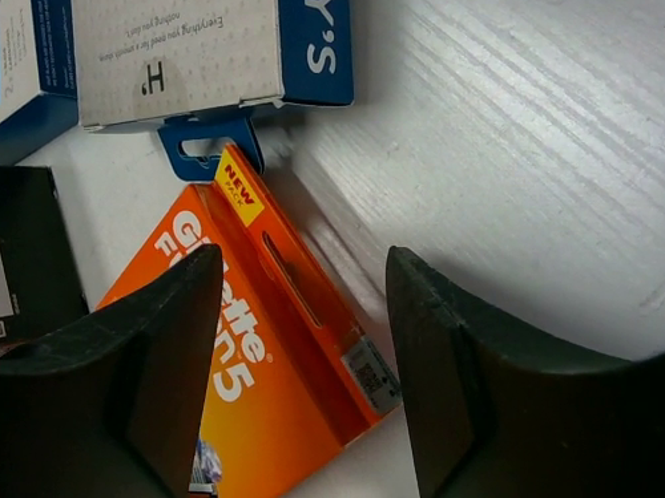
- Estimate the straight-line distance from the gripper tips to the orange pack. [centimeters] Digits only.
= 4.0
